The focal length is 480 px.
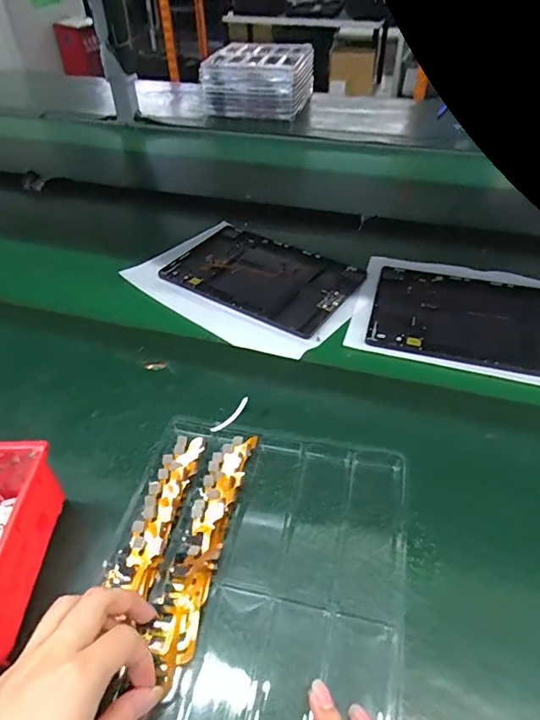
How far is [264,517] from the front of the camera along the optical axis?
0.39m

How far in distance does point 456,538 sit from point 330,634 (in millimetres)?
127

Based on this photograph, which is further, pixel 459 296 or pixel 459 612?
pixel 459 296

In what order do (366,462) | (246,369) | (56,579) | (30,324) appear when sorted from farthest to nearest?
(30,324) > (246,369) > (366,462) > (56,579)

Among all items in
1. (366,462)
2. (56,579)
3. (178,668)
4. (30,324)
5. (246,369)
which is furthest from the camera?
(30,324)

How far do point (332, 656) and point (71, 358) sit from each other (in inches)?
14.82

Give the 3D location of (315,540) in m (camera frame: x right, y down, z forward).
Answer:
(0.036, 0.143, 0.379)

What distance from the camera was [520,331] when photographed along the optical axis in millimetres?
561

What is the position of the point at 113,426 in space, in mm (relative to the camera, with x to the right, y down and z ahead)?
(-148, 63, 455)

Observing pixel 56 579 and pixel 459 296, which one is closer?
pixel 56 579

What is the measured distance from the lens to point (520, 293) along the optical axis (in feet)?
2.02

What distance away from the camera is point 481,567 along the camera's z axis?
36.5 cm

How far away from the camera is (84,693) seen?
25.1cm

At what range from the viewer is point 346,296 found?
613 millimetres

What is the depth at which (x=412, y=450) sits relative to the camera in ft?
1.41

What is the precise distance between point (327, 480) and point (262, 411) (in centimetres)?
9.5

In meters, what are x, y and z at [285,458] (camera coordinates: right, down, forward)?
(0.014, 0.088, 0.429)

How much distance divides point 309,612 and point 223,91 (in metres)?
1.27

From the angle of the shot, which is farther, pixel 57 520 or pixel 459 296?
pixel 459 296

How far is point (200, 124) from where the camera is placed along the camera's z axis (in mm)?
1227

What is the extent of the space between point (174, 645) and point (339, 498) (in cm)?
16.5

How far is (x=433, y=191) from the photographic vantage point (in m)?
1.20

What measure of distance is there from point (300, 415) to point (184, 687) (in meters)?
0.24
